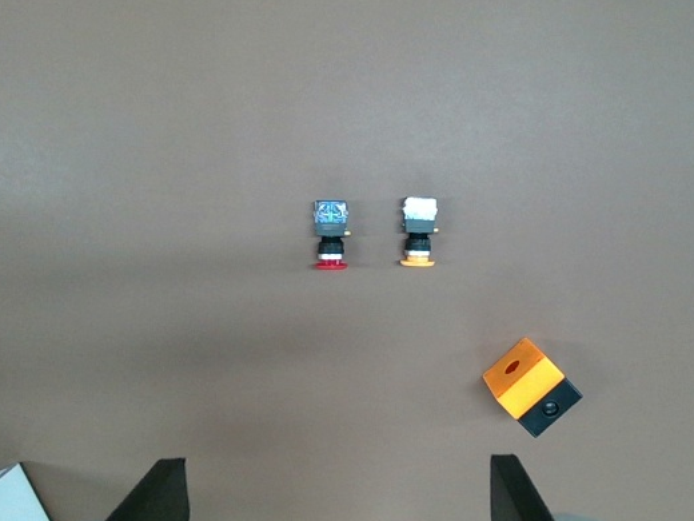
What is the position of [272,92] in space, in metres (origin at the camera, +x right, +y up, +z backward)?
(-0.081, 0.184, -0.579)

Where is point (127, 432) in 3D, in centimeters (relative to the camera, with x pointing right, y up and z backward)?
(-27.2, -21.4, -64.6)

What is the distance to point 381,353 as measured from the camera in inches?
24.37

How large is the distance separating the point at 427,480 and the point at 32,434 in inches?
19.59

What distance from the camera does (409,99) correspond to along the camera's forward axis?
0.574m

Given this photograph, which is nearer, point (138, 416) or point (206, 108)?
point (206, 108)

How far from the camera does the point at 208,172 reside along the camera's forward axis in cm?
59.6

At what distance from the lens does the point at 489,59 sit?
1.847 feet

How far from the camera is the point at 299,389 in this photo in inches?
24.80

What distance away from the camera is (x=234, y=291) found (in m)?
0.615

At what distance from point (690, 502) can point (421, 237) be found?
501mm

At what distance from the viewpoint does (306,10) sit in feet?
1.849

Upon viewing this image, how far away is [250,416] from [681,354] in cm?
53.4

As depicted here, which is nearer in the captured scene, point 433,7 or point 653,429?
point 433,7

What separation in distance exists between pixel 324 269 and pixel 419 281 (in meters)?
0.113

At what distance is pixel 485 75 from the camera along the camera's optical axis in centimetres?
56.6

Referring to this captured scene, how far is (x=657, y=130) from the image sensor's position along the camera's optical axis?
0.567m

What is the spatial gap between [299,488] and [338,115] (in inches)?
18.06

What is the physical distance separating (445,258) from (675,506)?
0.450 meters

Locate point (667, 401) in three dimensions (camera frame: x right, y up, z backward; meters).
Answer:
(0.399, -0.175, -0.613)
